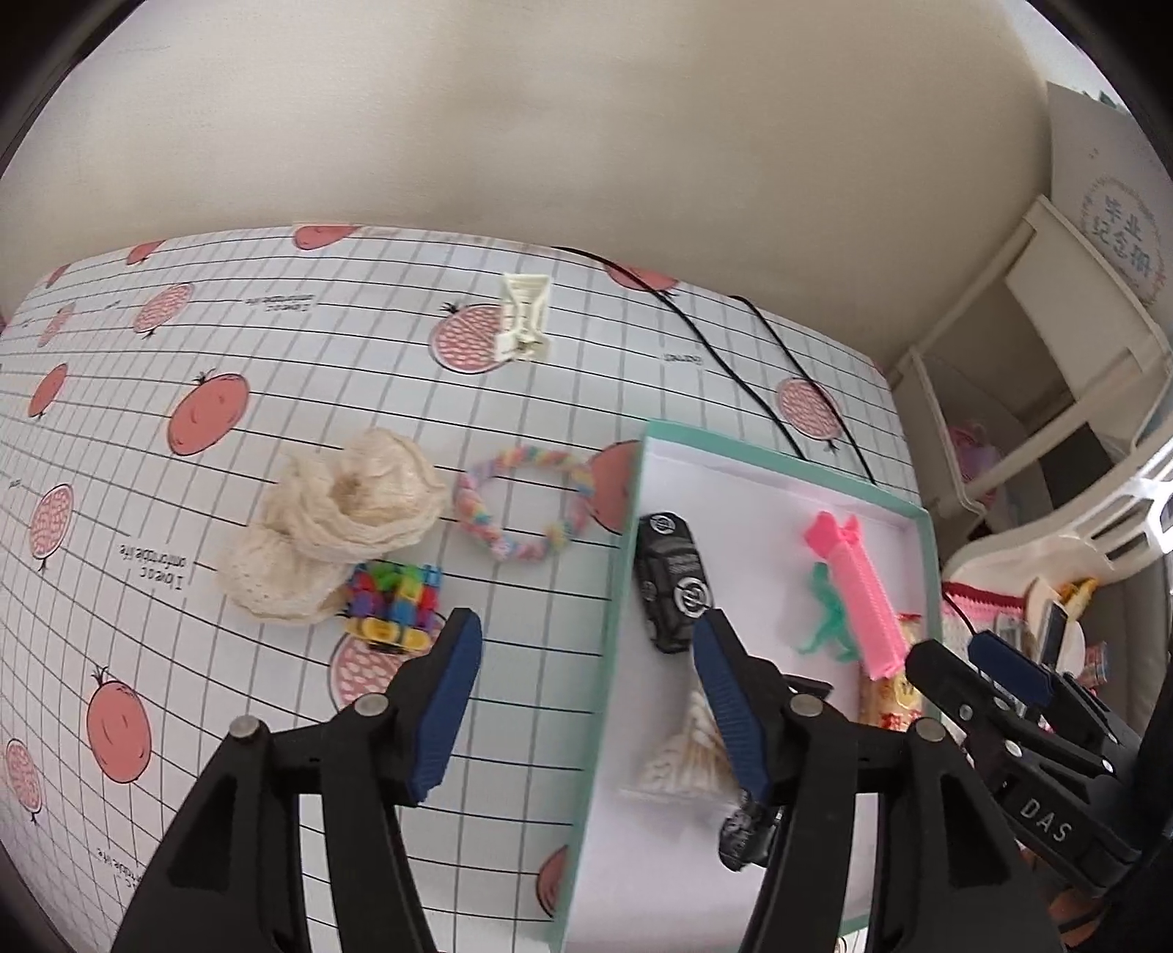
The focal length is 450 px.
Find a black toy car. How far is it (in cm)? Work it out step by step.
Pixel: (671, 583)
Opposite edges: (637, 590), (705, 572)
Size in pixels = √((705 − 637)² + (590 − 572)²) = 70 px
Actual size ≈ 3.5 cm
Depth = focal length × actual size / size in pixels = 450 × 3.5 / 70 = 22.5 cm
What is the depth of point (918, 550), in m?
0.264
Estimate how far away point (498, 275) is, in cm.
31.3
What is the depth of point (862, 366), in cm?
37.4
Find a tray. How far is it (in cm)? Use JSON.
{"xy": [612, 645], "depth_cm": 19.5}
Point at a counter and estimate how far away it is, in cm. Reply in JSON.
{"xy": [281, 397], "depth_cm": 23.3}
